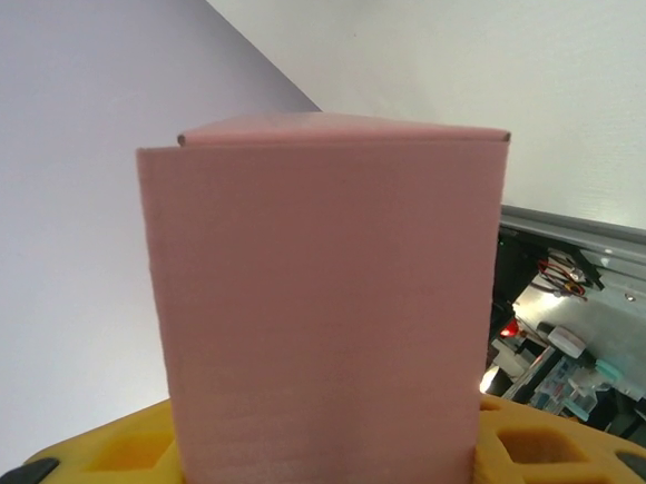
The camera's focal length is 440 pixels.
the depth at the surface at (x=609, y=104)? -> The depth is 21.7 cm.
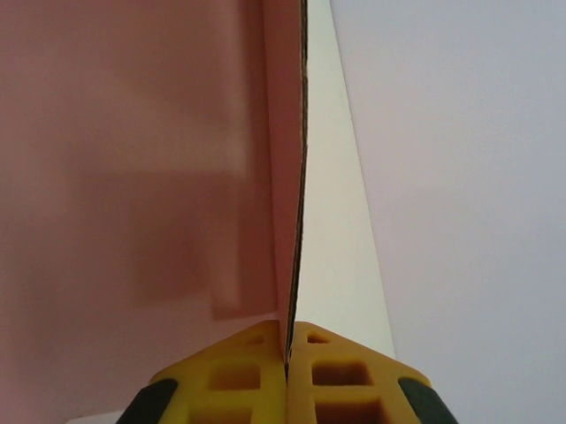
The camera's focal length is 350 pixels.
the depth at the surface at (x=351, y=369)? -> The depth is 7.2 cm.
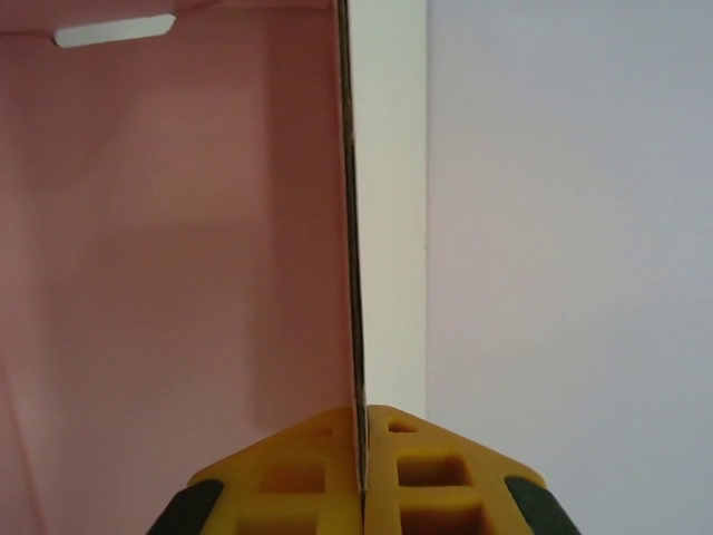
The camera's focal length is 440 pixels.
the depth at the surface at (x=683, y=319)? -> The depth is 34.0 cm.
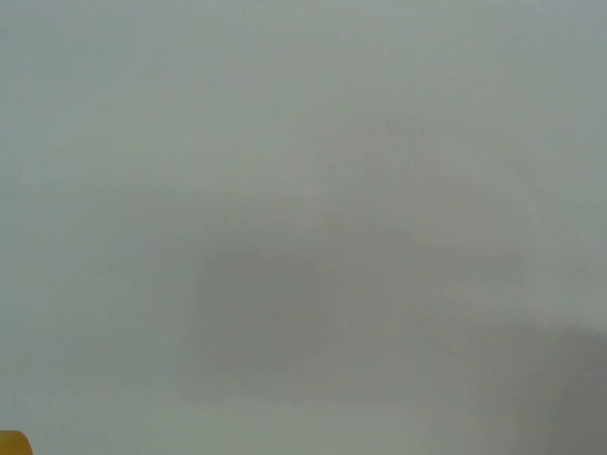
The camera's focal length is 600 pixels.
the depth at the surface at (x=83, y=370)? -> The depth is 26.8 cm.
